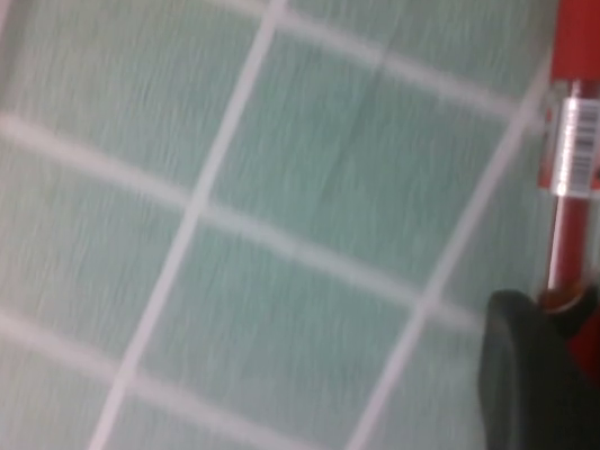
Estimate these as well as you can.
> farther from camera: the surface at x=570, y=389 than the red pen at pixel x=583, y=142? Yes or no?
no
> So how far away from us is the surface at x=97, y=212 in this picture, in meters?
0.144 meters
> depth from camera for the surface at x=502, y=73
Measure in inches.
5.0 inches
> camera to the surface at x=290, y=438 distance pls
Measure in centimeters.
14.6 centimeters
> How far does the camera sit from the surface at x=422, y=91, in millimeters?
130 millimeters
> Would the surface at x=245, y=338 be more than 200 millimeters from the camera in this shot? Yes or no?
no
